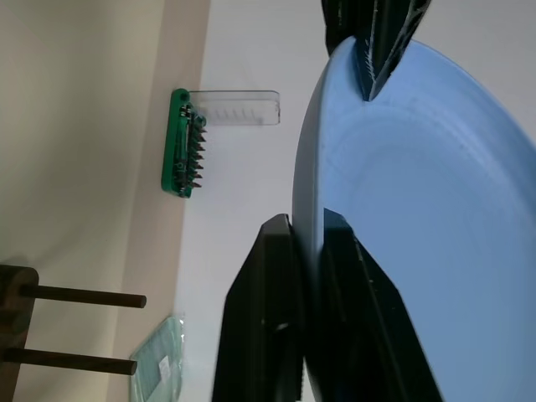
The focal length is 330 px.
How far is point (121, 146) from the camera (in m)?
0.336
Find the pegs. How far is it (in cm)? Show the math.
Position in the image: (79, 295)
Edge pixels: (19, 290), (146, 302)
Span in the image = sqrt((146 - 19)^2 + (302 - 290)^2) = 128 px
Actual span ≈ 7.8 cm
Distance from the camera = focal length * actual span / span in the image = 330 * 7.8 / 128 = 20.1 cm
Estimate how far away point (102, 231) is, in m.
0.308
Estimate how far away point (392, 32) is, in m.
0.107
